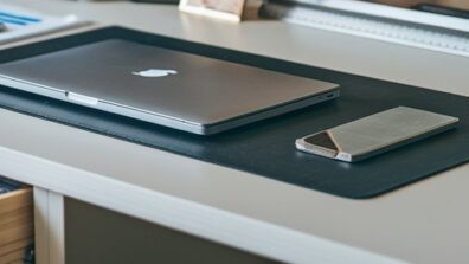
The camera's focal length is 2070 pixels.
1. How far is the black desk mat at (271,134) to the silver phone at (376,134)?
about 0.09 m
